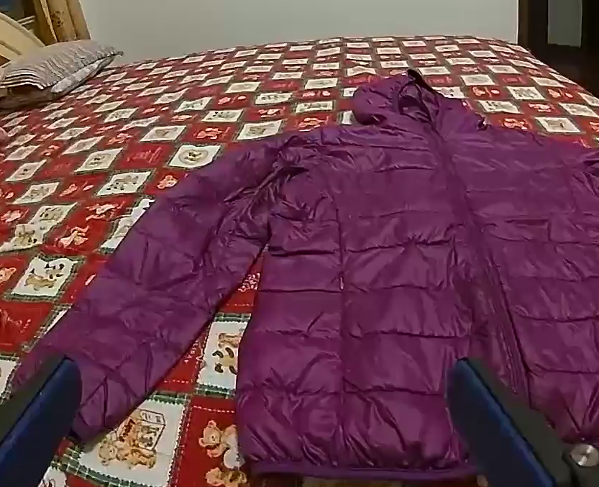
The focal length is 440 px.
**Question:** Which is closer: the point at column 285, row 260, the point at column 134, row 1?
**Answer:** point at column 285, row 260

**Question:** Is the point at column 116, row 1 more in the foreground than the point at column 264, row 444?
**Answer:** no

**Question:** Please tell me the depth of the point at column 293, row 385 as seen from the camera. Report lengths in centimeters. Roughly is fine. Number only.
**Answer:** 33

